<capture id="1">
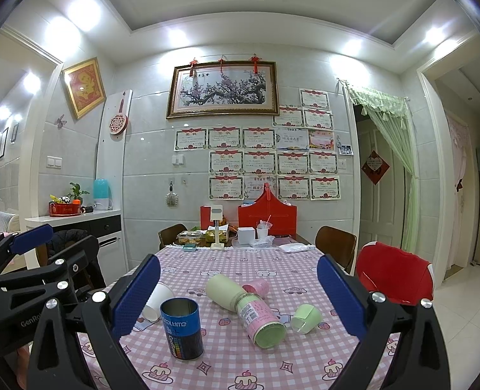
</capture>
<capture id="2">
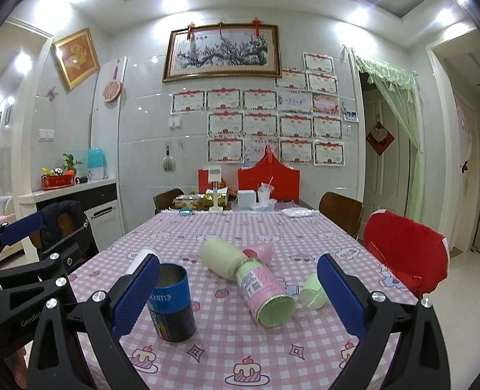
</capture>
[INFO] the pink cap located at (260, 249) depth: 0.5 m
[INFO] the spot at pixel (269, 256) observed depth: 0.5 m
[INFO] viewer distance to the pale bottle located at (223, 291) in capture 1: 0.4 m
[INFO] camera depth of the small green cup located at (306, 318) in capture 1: 0.3 m
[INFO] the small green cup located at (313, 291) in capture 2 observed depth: 0.3 m
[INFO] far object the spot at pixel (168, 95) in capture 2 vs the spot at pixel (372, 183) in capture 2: the spot at pixel (372, 183) in capture 2
